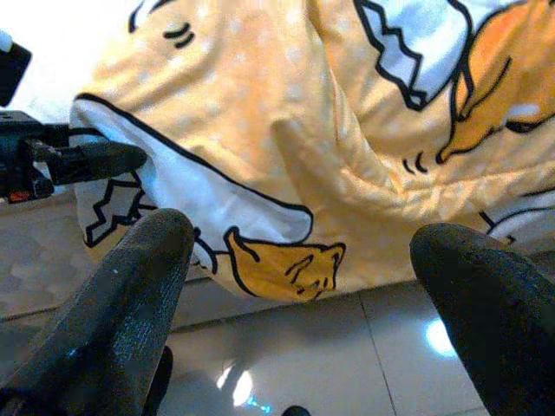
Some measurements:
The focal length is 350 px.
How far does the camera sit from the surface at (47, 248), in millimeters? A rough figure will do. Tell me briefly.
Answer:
Its depth is about 378 millimeters.
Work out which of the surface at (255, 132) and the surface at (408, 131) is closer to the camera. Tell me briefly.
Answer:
The surface at (255, 132) is closer.
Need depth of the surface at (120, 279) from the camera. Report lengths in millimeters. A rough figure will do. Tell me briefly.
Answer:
Somewhere near 64 millimeters.
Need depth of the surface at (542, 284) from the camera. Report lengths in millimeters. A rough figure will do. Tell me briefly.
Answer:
The surface at (542, 284) sits about 64 millimeters away.
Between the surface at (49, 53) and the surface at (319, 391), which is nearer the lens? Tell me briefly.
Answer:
That's the surface at (49, 53).
